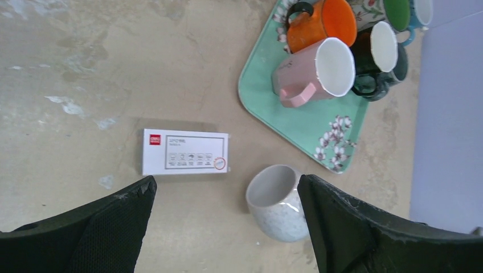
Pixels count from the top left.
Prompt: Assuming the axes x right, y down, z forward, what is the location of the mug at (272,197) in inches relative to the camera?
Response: (1.4, 3.0, 12.4)

